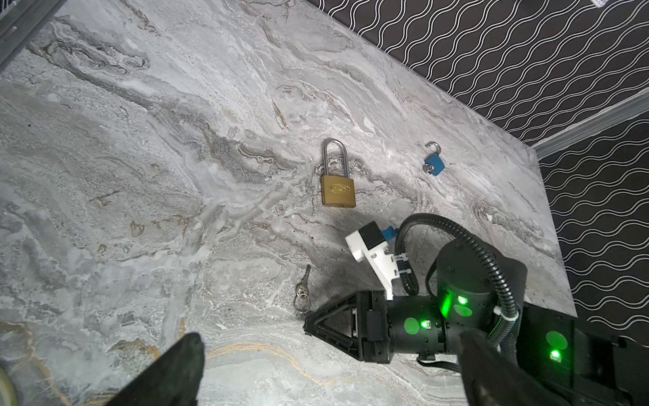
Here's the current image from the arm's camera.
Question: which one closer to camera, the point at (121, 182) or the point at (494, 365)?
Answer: point at (494, 365)

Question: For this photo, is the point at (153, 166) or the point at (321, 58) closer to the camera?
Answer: point at (153, 166)

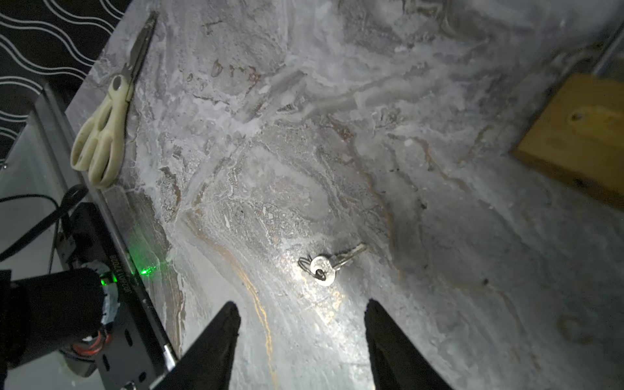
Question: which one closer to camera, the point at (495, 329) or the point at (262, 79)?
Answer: point at (495, 329)

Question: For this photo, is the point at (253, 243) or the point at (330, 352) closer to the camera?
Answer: point at (330, 352)

